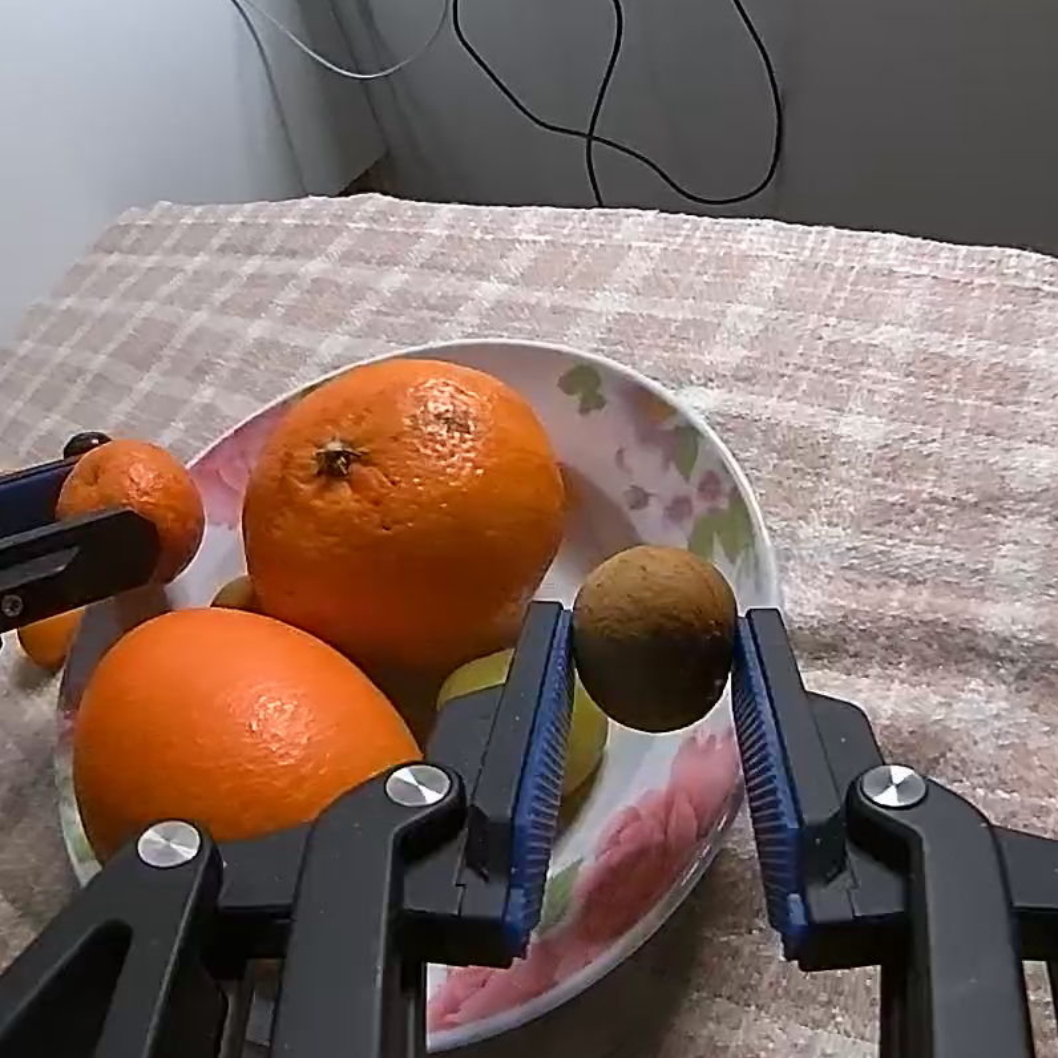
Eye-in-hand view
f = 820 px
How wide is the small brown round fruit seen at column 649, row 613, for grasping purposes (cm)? 2.2 cm
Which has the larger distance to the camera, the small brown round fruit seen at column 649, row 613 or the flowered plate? The flowered plate
